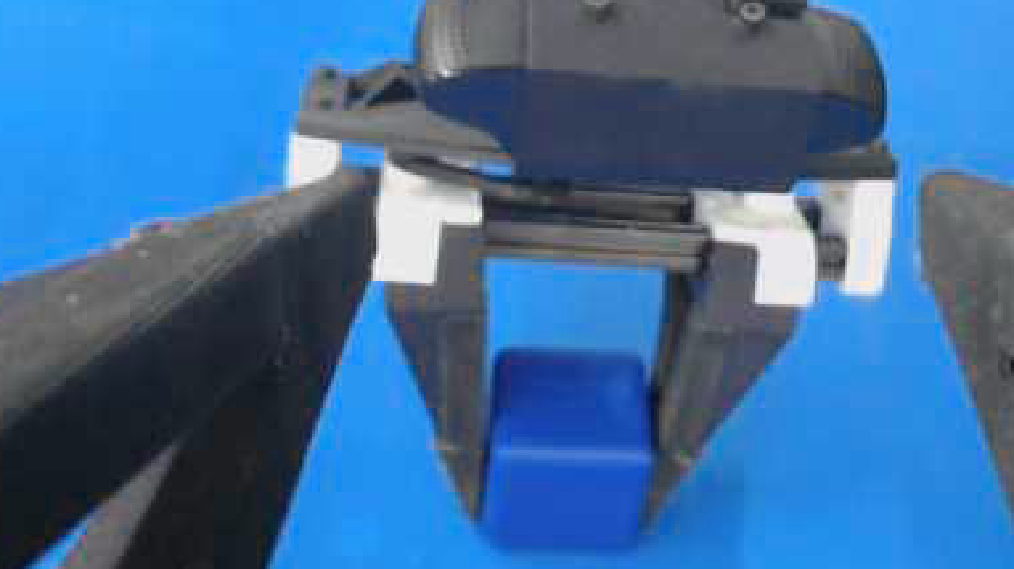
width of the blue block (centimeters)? Approximately 4.0 cm.
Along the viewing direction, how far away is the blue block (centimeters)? Approximately 42.0 cm.
